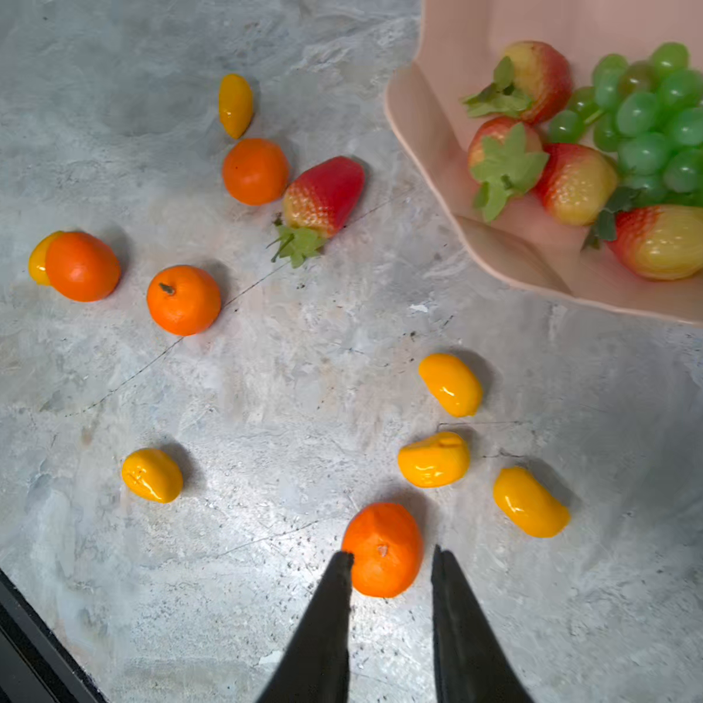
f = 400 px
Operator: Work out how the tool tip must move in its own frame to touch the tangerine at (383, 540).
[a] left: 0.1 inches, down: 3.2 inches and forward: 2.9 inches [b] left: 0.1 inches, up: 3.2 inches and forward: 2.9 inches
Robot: a
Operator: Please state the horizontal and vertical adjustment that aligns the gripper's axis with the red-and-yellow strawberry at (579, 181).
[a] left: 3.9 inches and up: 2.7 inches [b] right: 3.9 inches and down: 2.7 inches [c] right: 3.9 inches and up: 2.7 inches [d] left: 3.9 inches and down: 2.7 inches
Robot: c
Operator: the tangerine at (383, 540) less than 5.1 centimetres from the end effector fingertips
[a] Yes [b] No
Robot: b
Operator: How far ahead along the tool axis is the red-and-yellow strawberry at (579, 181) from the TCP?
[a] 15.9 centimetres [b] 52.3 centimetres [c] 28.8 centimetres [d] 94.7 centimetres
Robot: a
